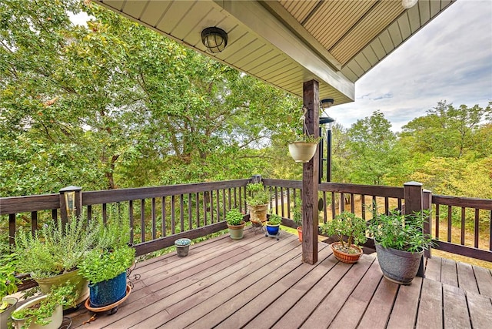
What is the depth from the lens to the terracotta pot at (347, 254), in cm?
230.3
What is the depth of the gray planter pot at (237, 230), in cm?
309.6
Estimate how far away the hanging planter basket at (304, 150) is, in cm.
211.7
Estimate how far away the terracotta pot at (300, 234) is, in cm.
285.4
